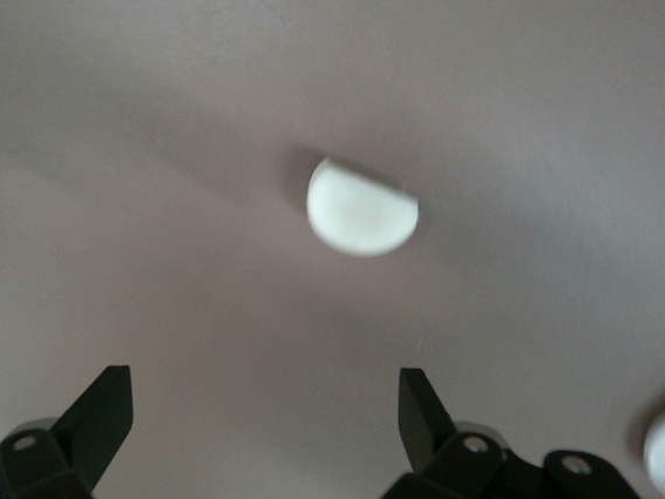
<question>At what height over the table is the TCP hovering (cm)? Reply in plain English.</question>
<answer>To bring its tips level with the table, the hand must descend 14.0 centimeters.</answer>
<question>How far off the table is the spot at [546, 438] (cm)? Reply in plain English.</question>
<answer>Measured up from the table, the spot at [546, 438] is at 0.0 centimeters.</answer>
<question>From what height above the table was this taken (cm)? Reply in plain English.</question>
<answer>The camera is 27.6 centimeters above the table.</answer>
